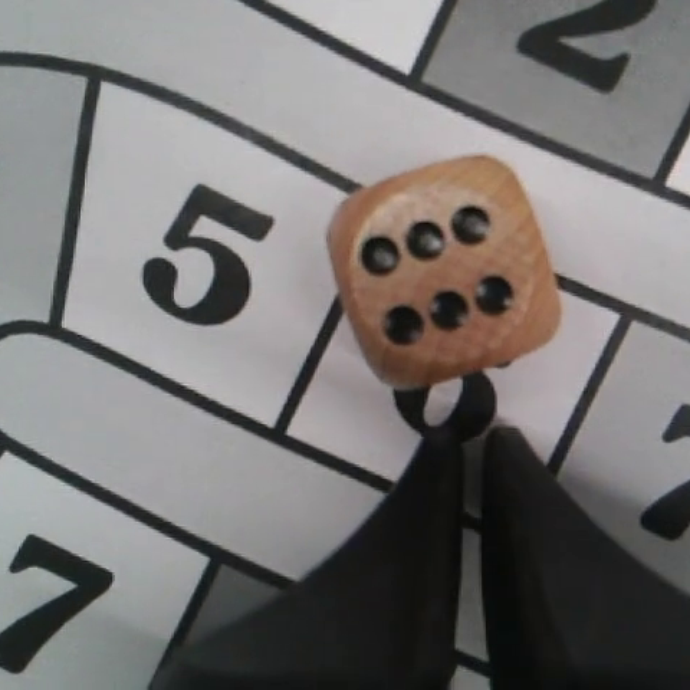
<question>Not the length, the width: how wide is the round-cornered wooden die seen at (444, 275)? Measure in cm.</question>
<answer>about 2.8 cm</answer>
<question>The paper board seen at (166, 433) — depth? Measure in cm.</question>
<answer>about 12.7 cm</answer>
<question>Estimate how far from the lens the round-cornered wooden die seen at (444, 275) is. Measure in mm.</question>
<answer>about 95 mm</answer>
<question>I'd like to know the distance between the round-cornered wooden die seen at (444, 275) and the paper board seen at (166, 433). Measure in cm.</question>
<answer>about 6.4 cm</answer>
